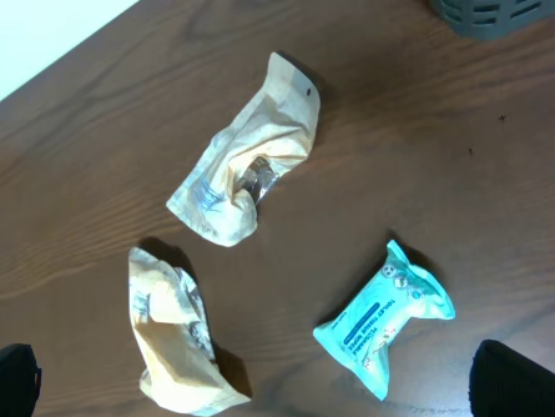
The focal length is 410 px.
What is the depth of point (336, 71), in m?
0.44
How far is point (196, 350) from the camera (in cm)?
46.5
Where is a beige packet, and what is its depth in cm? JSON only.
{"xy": [182, 381], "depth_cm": 42.9}
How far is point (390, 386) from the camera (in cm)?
38.6
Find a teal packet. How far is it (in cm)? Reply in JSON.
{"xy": [404, 294], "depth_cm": 34.6}
